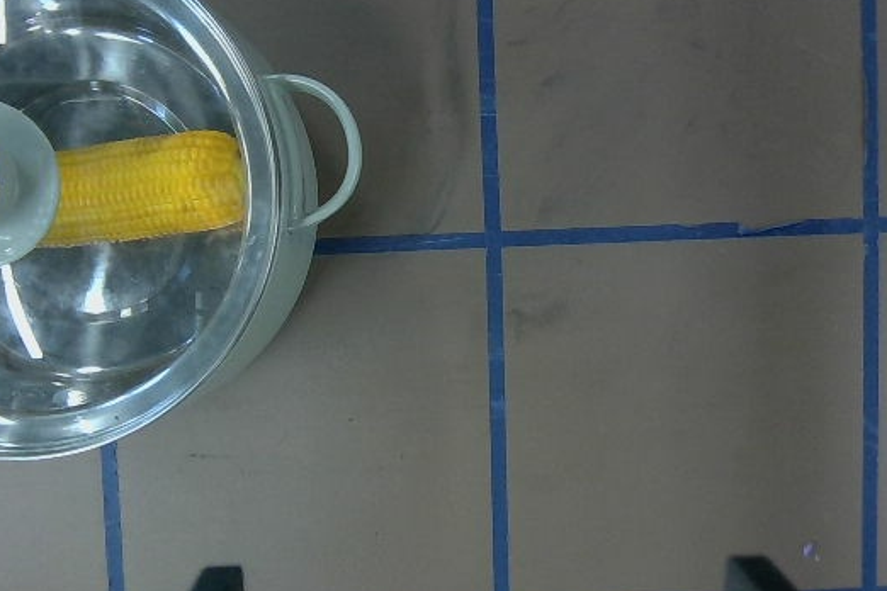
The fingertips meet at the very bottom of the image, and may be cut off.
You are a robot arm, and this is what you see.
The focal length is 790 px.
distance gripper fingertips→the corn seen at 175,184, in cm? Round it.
28 cm
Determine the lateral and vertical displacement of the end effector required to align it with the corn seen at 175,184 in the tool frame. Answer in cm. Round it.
left by 13 cm and up by 9 cm
